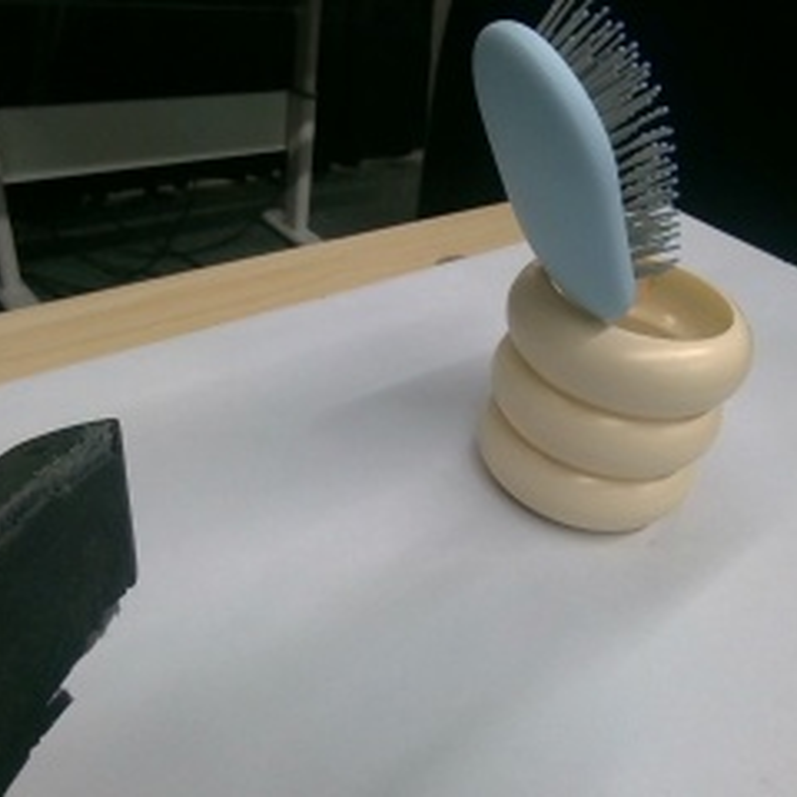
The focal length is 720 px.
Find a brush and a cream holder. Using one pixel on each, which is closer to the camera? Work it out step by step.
Brush: pixel (566, 91), depth ≈ 19.7 cm
Cream holder: pixel (602, 423), depth ≈ 28.3 cm
Comparison: 19.7 < 28.3
Closer: brush
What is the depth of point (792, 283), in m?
0.575
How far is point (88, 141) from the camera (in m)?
1.537
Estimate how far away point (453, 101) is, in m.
1.632
